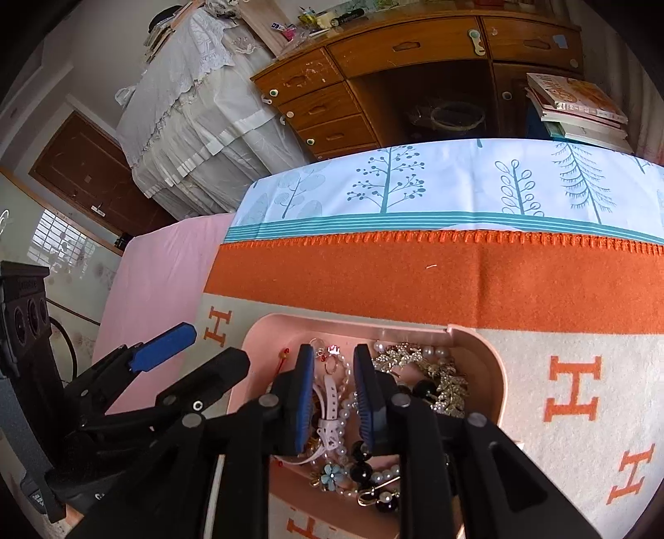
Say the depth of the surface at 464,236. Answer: 6.9in
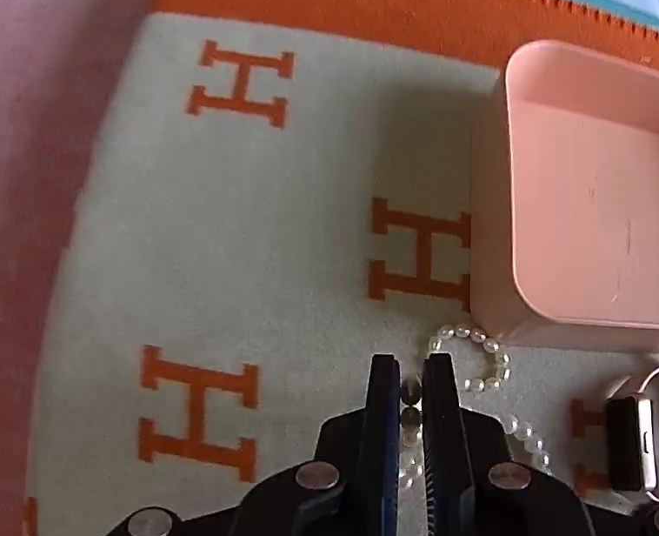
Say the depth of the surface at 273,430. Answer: 7.7in
